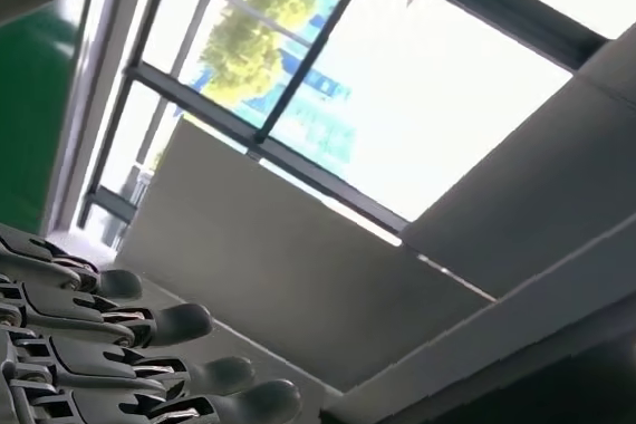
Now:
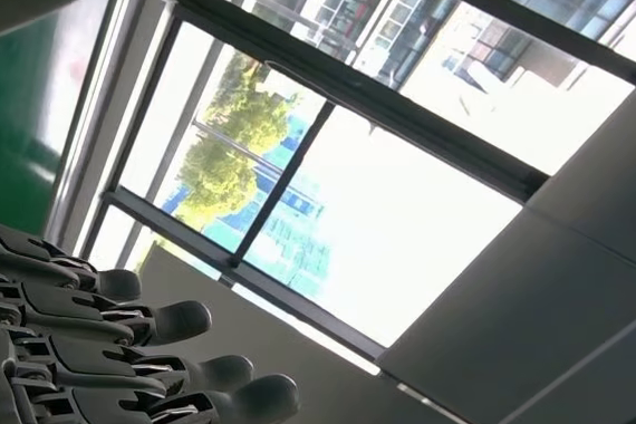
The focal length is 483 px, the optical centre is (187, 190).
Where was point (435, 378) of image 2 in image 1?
[455, 250]
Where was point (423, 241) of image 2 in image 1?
[458, 115]
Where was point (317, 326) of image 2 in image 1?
[342, 200]
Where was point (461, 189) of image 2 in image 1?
[506, 57]
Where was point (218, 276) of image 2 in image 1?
[244, 150]
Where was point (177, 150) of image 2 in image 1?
[202, 23]
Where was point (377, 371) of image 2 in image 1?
[399, 242]
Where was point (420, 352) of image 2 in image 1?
[443, 225]
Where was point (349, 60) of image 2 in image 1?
out of view
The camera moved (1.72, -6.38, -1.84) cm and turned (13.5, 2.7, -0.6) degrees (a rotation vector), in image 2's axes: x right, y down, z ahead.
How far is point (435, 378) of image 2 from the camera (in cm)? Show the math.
In image 1: (455, 250)
Lens distortion: small
Without the rotation = (455, 250) rotated by (-13.5, -2.7, 0.6) degrees = (439, 371)
Disparity in y = 371 − 378 = -7 px, too small to triangulate
Estimated depth ≈ 299.1 cm
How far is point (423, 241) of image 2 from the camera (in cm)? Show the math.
In image 1: (458, 115)
Lens distortion: small
Without the rotation = (458, 115) rotated by (-13.5, -2.7, 0.6) degrees = (427, 233)
Disparity in y = 233 − 241 = -8 px, too small to triangulate
Estimated depth ≈ 288.3 cm
